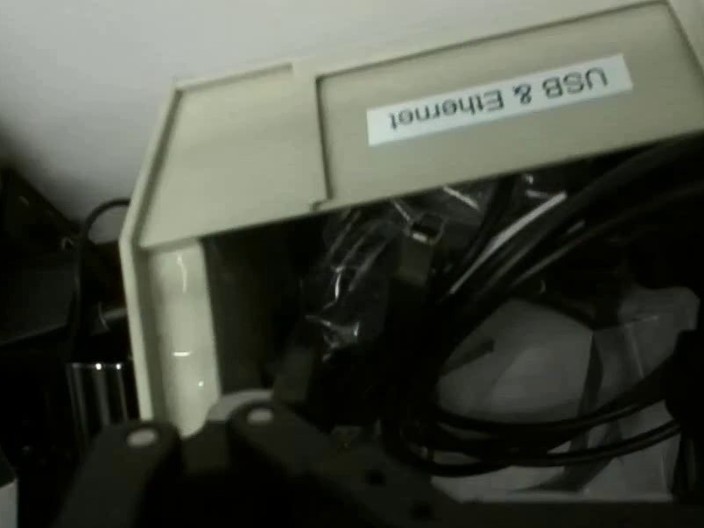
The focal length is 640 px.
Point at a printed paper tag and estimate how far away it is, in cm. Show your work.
Position in the image: (583, 81)
Opposite edges: (368, 128), (628, 72)
Size in the image = √((628 - 368)² + (128 - 72)²) = 266 px
Physical size ≈ 6.9 cm
Depth = focal length × physical size / size in the image = 640 × 6.9 / 266 = 16.6 cm
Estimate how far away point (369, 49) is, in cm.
18.0
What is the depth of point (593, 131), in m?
0.162
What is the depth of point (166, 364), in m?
0.167
